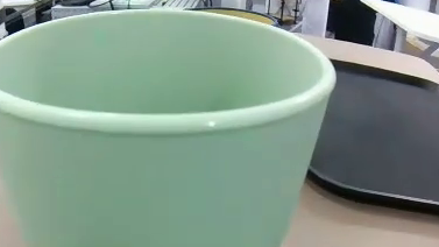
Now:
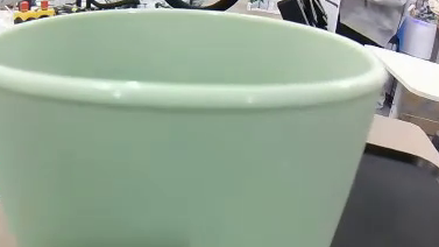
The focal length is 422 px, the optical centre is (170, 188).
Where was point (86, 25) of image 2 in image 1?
moved
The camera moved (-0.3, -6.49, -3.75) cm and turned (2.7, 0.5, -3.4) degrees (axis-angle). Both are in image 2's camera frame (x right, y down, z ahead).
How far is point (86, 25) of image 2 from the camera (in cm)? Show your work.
Same point in image 1: it moved, so can't triangulate
Depth: about 11.0 cm
